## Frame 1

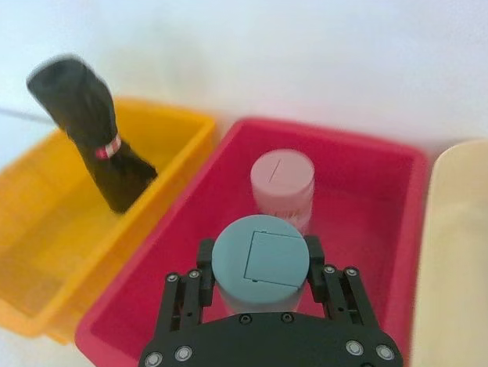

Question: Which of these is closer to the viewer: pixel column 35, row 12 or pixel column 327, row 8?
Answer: From the camera's viewpoint, the closer of pixel column 35, row 12 and pixel column 327, row 8 is pixel column 327, row 8.

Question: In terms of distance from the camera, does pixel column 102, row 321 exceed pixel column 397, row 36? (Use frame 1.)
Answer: no

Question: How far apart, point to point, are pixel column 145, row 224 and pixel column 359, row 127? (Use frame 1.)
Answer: The straight-line distance between pixel column 145, row 224 and pixel column 359, row 127 is 213 mm.

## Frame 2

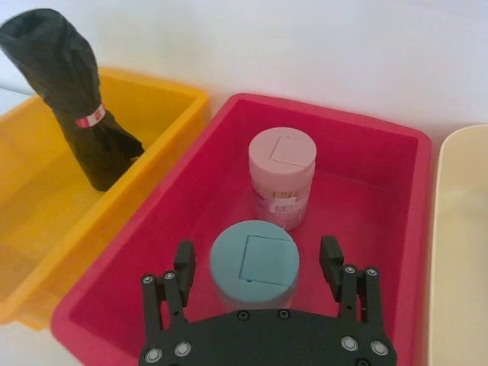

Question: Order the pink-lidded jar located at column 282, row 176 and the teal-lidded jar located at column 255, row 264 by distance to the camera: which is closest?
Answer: The nearer to the camera, of the pink-lidded jar located at column 282, row 176 and the teal-lidded jar located at column 255, row 264, is the teal-lidded jar.

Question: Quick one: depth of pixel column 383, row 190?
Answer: Seen from the camera, pixel column 383, row 190 lies at a depth of 288 mm.

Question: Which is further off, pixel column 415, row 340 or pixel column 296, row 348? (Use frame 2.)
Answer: From the camera's viewpoint, the farther of pixel column 415, row 340 and pixel column 296, row 348 is pixel column 415, row 340.

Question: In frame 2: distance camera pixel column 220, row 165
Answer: The distance from the camera to pixel column 220, row 165 is 286 mm.

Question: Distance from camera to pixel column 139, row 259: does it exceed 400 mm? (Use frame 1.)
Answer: no

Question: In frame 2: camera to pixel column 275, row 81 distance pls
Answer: The distance from the camera to pixel column 275, row 81 is 283 mm.

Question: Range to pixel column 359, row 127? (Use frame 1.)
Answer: The camera sees pixel column 359, row 127 at a depth of 289 mm.

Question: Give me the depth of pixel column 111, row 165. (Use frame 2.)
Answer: Pixel column 111, row 165 is at a depth of 280 mm.

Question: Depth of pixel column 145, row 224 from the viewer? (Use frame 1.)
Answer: Looking through the camera, pixel column 145, row 224 is about 260 mm away.

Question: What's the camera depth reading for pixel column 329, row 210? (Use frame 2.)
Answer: The depth of pixel column 329, row 210 is 278 mm.

